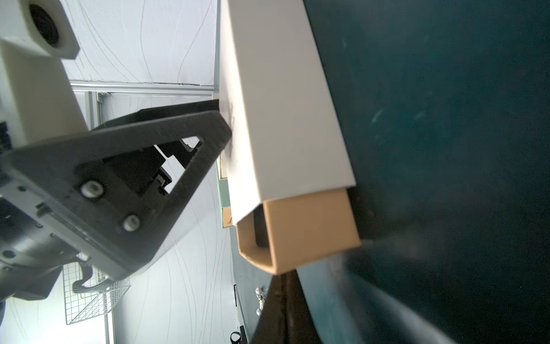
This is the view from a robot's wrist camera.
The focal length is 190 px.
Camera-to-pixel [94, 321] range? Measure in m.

0.733

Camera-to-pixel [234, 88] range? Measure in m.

0.073

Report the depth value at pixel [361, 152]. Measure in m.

0.065

